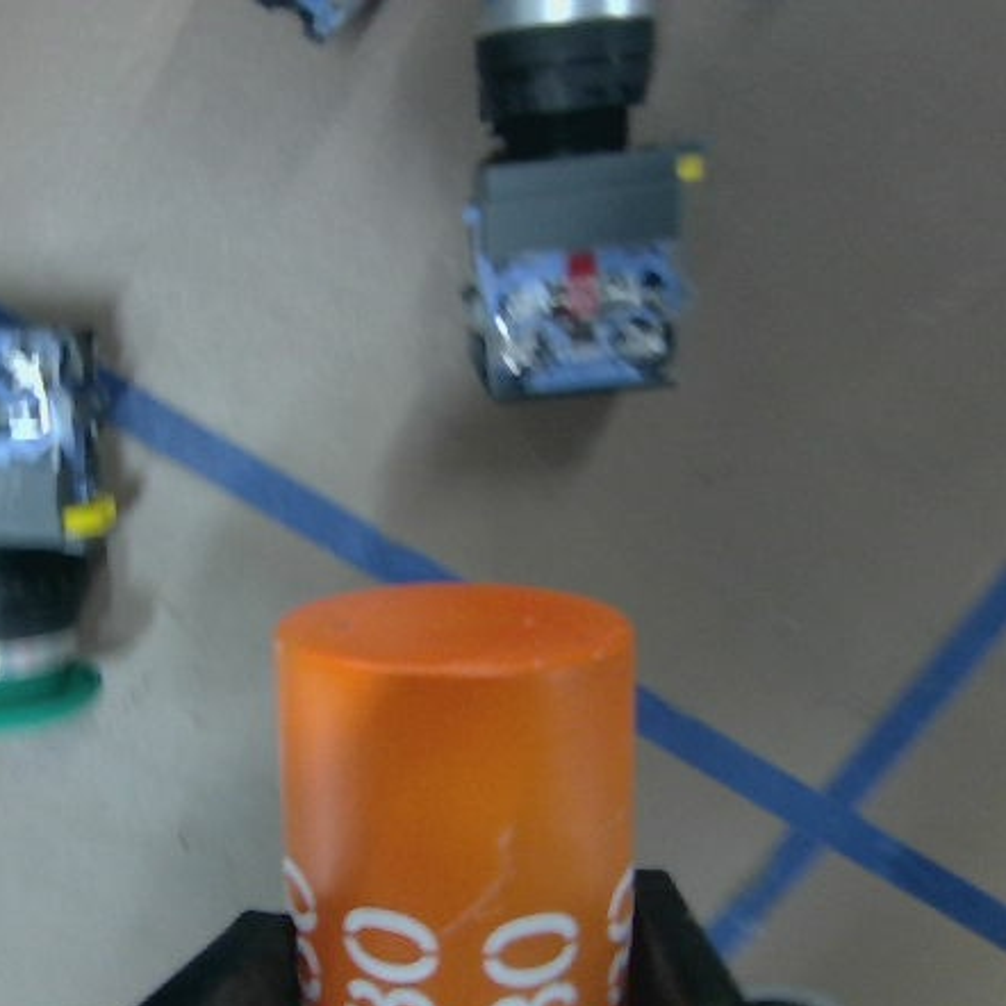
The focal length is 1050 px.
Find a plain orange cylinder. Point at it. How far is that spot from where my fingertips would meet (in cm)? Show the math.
Where the fingertips would meet: pixel (440, 927), depth ~ 16.0 cm
Plain orange cylinder: pixel (460, 715), depth ~ 12.1 cm
Ahead = object depth - fingertip depth = 12.1 - 16.0 = -3.9 cm
Right of the fingertips ~ -0.1 cm
Down from the fingertips ~ -3.9 cm
Total distance = sqrt(ahead**2 + right**2 + down**2) = sqrt((-3.9)**2 + (-0.1)**2 + (-3.9)**2) = 5.5 cm
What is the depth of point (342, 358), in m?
0.22
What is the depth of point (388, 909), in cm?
12.6
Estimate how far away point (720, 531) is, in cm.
22.6
